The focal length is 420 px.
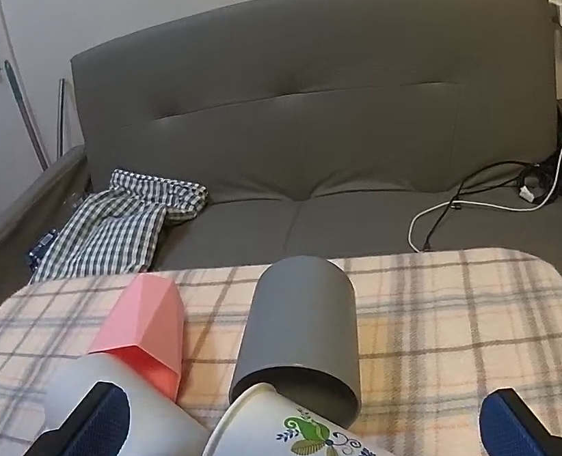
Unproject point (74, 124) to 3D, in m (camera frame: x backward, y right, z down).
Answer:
(-1.132, -0.617, -0.319)

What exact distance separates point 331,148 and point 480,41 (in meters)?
0.39

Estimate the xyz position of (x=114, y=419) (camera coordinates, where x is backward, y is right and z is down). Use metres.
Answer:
(-0.095, -0.044, 0.049)

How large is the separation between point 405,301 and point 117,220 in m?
0.72

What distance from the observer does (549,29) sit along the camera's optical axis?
0.67 metres

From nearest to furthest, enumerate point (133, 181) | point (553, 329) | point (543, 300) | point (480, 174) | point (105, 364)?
1. point (105, 364)
2. point (553, 329)
3. point (543, 300)
4. point (480, 174)
5. point (133, 181)

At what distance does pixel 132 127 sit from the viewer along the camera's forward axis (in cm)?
99.0

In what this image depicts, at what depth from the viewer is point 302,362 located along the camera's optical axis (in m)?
0.19

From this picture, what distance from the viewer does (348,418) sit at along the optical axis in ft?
0.68

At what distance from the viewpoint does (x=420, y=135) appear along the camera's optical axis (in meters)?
0.83

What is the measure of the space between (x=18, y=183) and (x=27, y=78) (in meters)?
0.42

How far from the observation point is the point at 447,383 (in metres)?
0.24

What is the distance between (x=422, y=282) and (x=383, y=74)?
604mm

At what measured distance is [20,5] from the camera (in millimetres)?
979

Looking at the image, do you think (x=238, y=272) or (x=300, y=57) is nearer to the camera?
(x=238, y=272)

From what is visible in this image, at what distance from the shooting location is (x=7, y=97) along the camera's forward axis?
1158 mm

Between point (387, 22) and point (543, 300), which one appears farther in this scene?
point (387, 22)

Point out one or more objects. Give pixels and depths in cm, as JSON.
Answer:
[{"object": "grey cup", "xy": [301, 334], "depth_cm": 21.1}, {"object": "grey sofa", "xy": [342, 136], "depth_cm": 87.5}, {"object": "pink box", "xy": [150, 340], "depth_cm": 25.0}, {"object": "plaid-covered table", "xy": [478, 354], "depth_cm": 25.0}]
